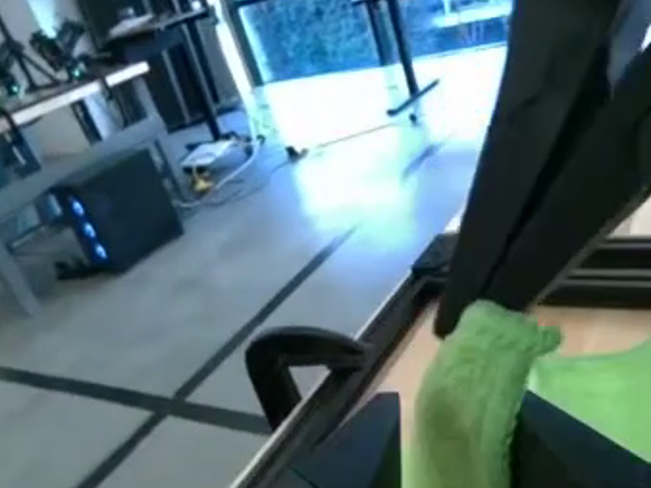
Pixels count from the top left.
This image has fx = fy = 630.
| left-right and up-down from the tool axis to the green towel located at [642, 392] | 13.5 centimeters to the right / 11.2 centimeters down |
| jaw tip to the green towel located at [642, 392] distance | 28.6 centimeters |
